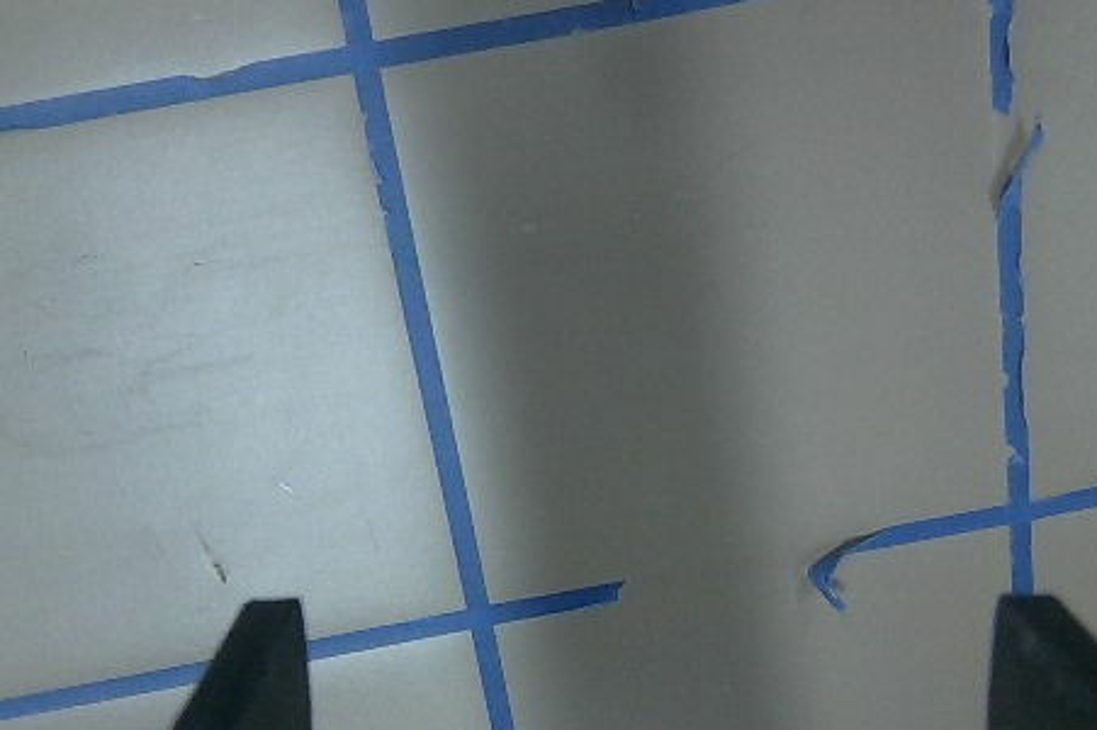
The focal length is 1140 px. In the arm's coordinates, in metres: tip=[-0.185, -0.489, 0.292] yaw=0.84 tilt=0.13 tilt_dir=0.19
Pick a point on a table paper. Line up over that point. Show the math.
Table paper: at (621, 256)
Where the gripper would land: (533, 235)
Error right in the picture ≈ 0.034 m
Error up in the picture ≈ -0.010 m
Picture right, in the arm's axes = (cos(yaw), sin(yaw)) = (cos(0.84), sin(0.84)) = (0.667, 0.745)
Picture up, in the arm's axes = (-sin(yaw), cos(yaw)) = (-0.745, 0.667)
Move = error right × picture right + error up × picture up = 0.034 × (0.667, 0.745) + (-0.010) × (-0.745, 0.667) = (0.030, 0.019) m
Goal = tip + move = (-0.185, -0.489) + (0.030, 0.019) = (-0.155, -0.470) m
Length of the move = √(0.030² + 0.019²) = 0.036 m
Already lined up (within 0.02 m)? 0.036 ≥ 0.02, so no
